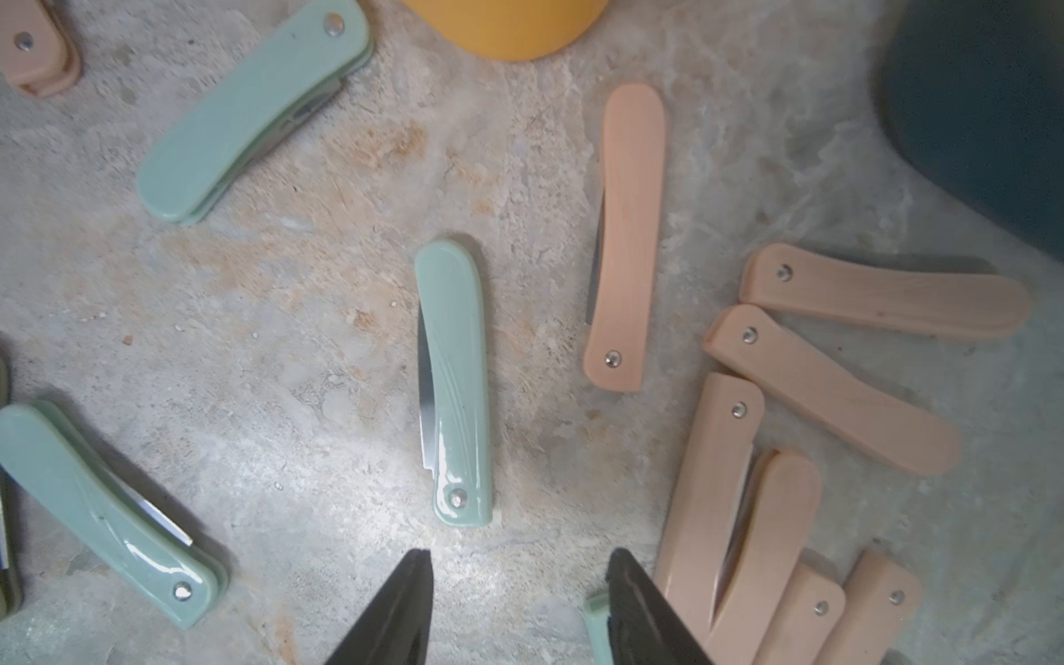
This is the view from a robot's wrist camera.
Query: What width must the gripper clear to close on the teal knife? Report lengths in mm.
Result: 26 mm
